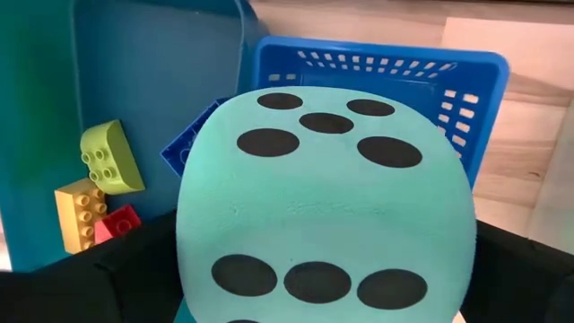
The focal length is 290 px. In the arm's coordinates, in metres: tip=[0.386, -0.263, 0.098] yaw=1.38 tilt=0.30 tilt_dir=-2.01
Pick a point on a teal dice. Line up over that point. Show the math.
Teal dice: pixel (327, 224)
Where the gripper would land: (315, 212)
Error right in the image: about 0.010 m
Error up in the image: about 0.015 m (as if seen from straight overhead; perspective puts the point's pixel below the landing spot)
Image right, in the arm's axes = (cos(yaw), sin(yaw)) = (cos(1.38), sin(1.38)) = (0.190, 0.982)
Image up, in the arm's axes = (-sin(yaw), cos(yaw)) = (-0.982, 0.190)
Move = error right * image right + error up * image up = 0.010 * (0.190, 0.982) + 0.015 * (-0.982, 0.190) = (-0.013, 0.013) m
New position = tip + move = (0.386, -0.263) + (-0.013, 0.013) = (0.373, -0.250) m
Distance to move = sqrt((-0.013)^2 + 0.013^2) = 0.018 m
Already lined up (within 0.02 m)? 0.018 < 0.02, so yes
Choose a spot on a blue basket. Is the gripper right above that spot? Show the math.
Blue basket: pixel (447, 82)
Where the gripper would land: (315, 212)
Error right in the image: about 0.055 m
Error up in the image: about 0.046 m
Image right, in the arm's axes = (cos(yaw), sin(yaw)) = (cos(1.38), sin(1.38)) = (0.190, 0.982)
Image up, in the arm's axes = (-sin(yaw), cos(yaw)) = (-0.982, 0.190)
Move = error right * image right + error up * image up = 0.055 * (0.190, 0.982) + 0.046 * (-0.982, 0.190) = (-0.035, 0.063) m
New position = tip + move = (0.386, -0.263) + (-0.035, 0.063) = (0.351, -0.200) m
Distance to move = sqrt((-0.035)^2 + 0.063^2) = 0.072 m
Lined up (within 0.02 m)? 0.072 >= 0.02, so no
